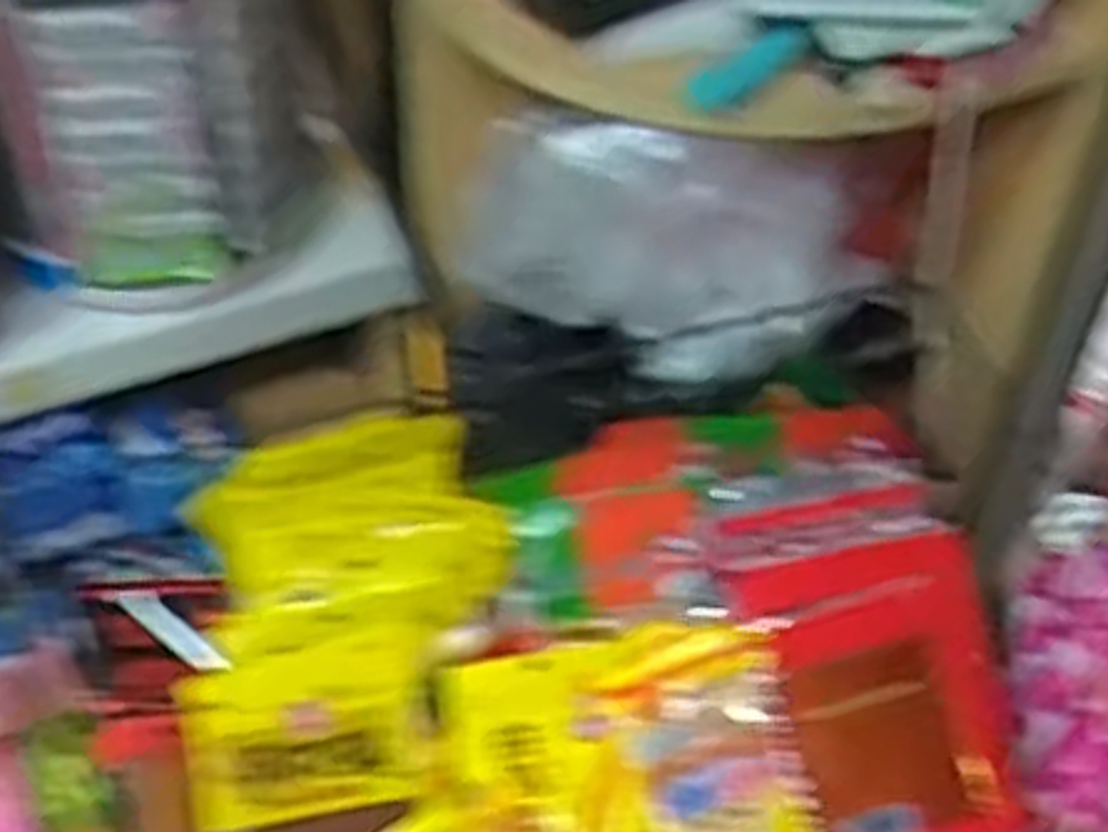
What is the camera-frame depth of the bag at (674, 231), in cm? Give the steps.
Edges: (462, 226), (888, 287)
Physical span parallel to the image plane ≈ 23.3 cm
Span in pixels = sqrt((888 - 462)^2 + (287 - 226)^2) = 430 px
Focal length ≈ 1520 px
Depth = focal length * physical span / span in pixels = 1520 * 23.3 / 430 = 82.4 cm
